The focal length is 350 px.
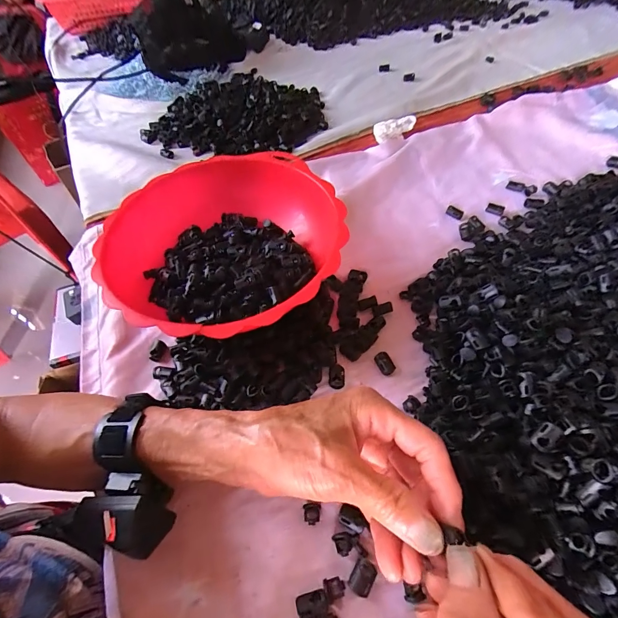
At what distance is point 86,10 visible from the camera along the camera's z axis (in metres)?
0.81

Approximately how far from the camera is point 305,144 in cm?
54.4

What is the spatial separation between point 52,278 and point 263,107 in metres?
0.96

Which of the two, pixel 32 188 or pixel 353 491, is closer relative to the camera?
pixel 353 491

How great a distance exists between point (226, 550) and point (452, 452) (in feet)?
0.58

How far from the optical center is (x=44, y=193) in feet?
4.65

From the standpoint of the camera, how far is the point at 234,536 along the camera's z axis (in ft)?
0.83

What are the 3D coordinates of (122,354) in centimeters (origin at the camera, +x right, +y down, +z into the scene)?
(-18.7, 4.6, 34.5)

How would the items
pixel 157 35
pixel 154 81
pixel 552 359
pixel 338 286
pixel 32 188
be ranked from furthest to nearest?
pixel 32 188
pixel 157 35
pixel 154 81
pixel 338 286
pixel 552 359

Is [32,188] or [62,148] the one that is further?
[32,188]

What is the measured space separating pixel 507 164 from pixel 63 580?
0.67 metres

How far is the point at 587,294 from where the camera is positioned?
342mm

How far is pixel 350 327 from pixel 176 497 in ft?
0.68

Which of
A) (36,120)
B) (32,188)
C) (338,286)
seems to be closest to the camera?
(338,286)

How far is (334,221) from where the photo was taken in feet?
1.18

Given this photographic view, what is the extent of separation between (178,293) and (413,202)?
1.037 ft

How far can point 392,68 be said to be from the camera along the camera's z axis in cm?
68.4

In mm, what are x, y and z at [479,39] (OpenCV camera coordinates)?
(350, -556, 745)

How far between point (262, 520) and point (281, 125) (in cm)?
53.5

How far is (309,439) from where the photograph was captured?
0.19 meters

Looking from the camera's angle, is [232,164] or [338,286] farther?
[232,164]

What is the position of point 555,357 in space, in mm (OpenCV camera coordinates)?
(196, 39, 290)

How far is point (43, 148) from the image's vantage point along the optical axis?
1294 millimetres
